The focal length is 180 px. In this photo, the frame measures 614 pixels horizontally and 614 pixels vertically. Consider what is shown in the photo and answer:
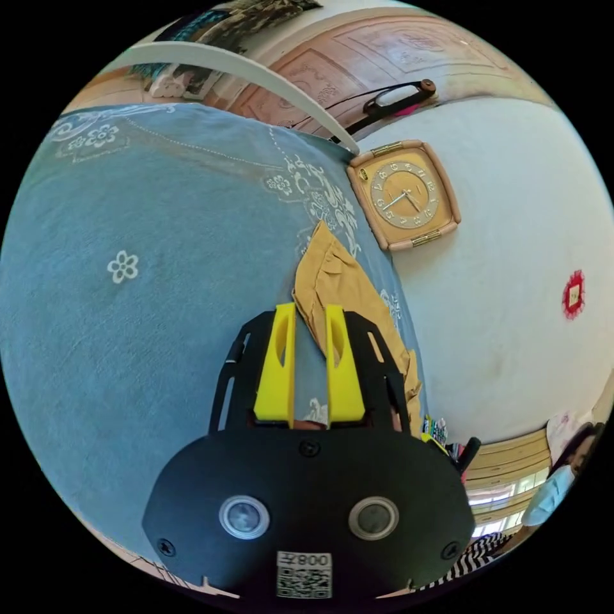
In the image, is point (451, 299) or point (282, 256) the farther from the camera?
point (451, 299)

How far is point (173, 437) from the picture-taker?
0.290 ft

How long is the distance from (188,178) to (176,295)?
13.3cm

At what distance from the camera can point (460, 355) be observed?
2.503ft

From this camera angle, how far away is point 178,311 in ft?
0.385

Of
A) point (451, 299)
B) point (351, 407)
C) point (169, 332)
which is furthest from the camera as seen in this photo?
point (451, 299)

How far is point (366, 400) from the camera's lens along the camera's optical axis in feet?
0.215

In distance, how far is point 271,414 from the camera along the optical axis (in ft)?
0.200

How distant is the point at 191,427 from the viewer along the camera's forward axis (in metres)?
0.102

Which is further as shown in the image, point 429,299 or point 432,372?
point 432,372

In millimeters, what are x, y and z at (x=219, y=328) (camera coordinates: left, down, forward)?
(76, 15, 141)

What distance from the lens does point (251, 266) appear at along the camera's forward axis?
0.180 meters

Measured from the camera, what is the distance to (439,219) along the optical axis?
0.518m

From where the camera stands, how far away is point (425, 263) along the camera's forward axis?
0.676 meters

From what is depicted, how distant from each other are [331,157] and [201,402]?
691mm

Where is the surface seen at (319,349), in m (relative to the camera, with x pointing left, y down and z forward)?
(-0.015, 0.052, 0.240)

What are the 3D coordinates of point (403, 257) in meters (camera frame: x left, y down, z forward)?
(-0.425, -0.238, 0.710)

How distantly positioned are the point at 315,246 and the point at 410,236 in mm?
509

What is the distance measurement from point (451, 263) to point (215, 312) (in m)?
0.870

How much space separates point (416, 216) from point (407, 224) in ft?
0.162

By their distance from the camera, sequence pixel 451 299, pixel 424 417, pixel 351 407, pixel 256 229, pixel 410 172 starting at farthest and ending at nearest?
pixel 424 417 → pixel 451 299 → pixel 410 172 → pixel 256 229 → pixel 351 407

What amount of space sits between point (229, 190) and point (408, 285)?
812 mm

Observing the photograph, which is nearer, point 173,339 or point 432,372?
point 173,339
